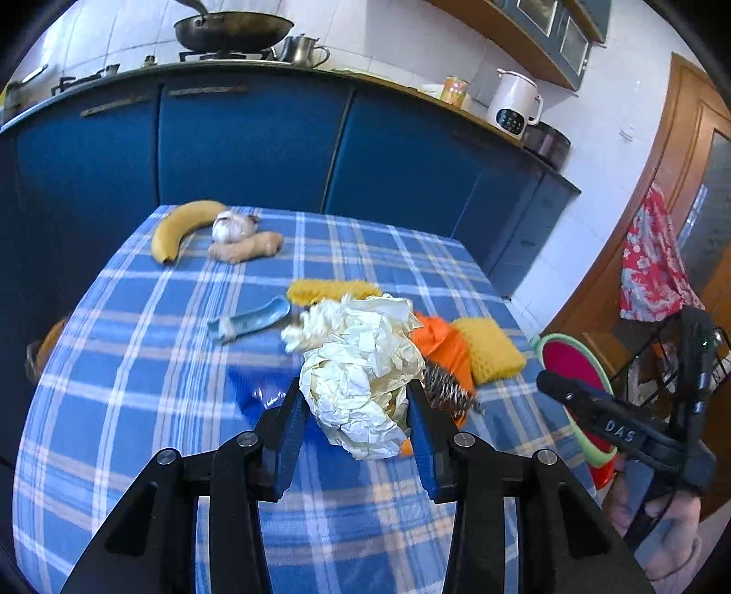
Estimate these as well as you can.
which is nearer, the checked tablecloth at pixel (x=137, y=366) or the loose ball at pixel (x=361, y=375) the loose ball
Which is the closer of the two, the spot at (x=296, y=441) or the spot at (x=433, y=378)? the spot at (x=296, y=441)
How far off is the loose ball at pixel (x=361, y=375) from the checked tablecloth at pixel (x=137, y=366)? 199 millimeters
